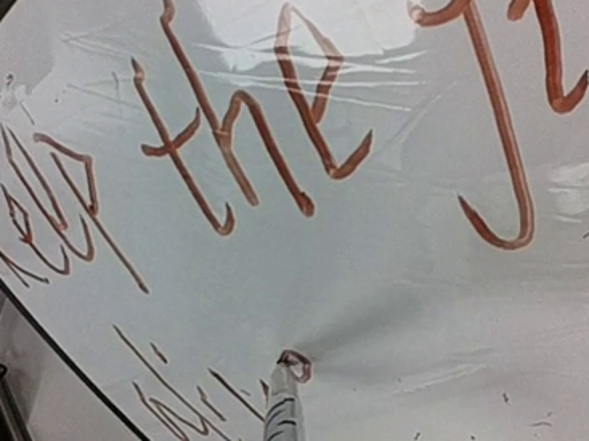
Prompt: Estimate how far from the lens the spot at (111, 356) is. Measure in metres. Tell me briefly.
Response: The spot at (111, 356) lies at roughly 0.217 m from the camera.

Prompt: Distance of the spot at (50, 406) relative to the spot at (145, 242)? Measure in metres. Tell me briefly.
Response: The estimated distance from the spot at (50, 406) to the spot at (145, 242) is 0.358 m.

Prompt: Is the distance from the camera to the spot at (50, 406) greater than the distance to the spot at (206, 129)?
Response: yep

